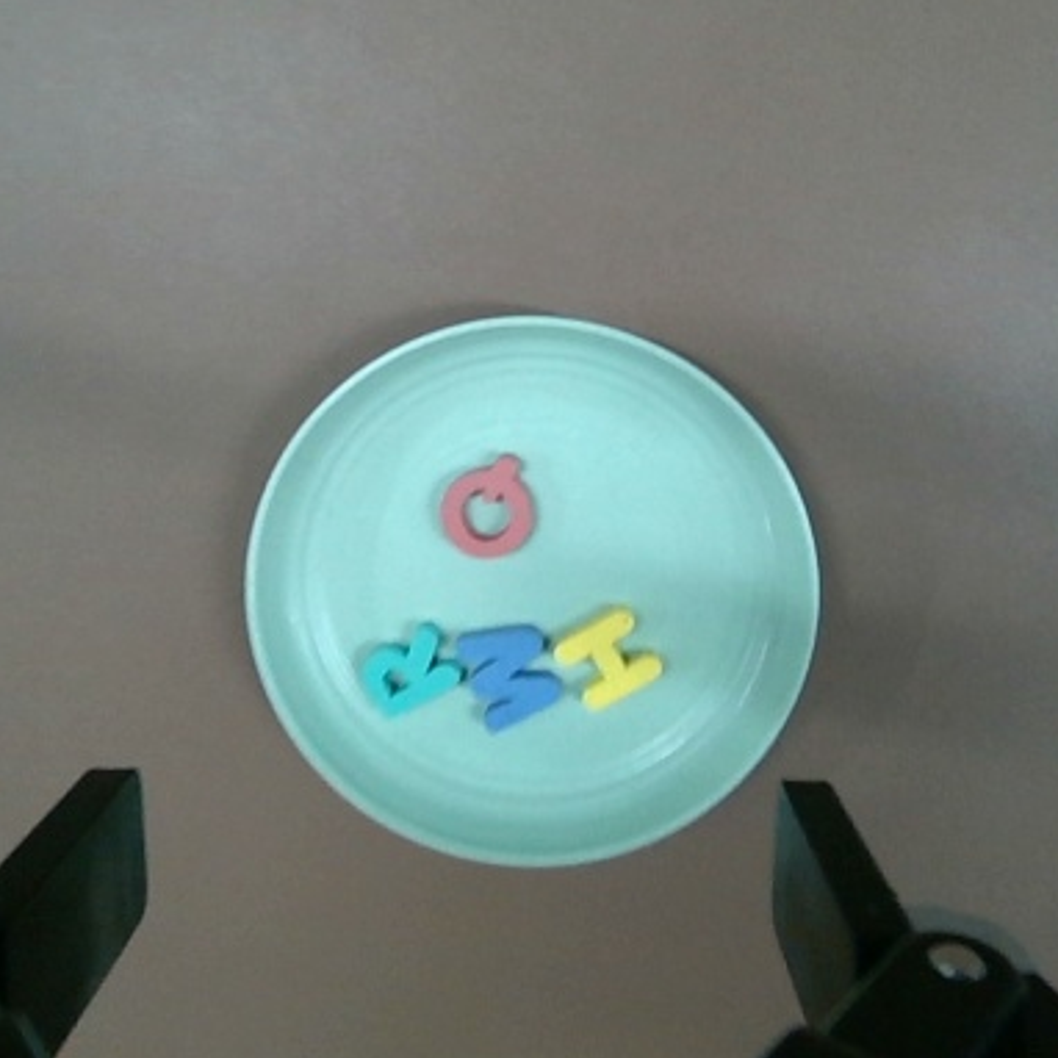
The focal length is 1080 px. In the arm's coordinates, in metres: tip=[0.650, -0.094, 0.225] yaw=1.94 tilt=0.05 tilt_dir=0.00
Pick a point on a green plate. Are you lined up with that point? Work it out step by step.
Green plate: at (671, 510)
Spot straight below the gripper: (513, 515)
Error right in the image ≈ 0.057 m
Error up in the image ≈ 0.000 m
Image right, in the arm's axes = (cos(yaw), sin(yaw)) = (cos(1.94), sin(1.94)) = (-0.361, 0.933)
Image up, in the arm's axes = (-sin(yaw), cos(yaw)) = (-0.933, -0.361)
Move = error right × image right + error up × image up = 0.057 × (-0.361, 0.933) + 0.000 × (-0.933, -0.361) = (-0.021, 0.053) m
New position = tip + move = (0.650, -0.094) + (-0.021, 0.053) = (0.629, -0.041) m
Distance to move = √((-0.021)² + 0.053²) = 0.057 m
Lined up (within 0.02 m)? 0.057 ≥ 0.02, so no
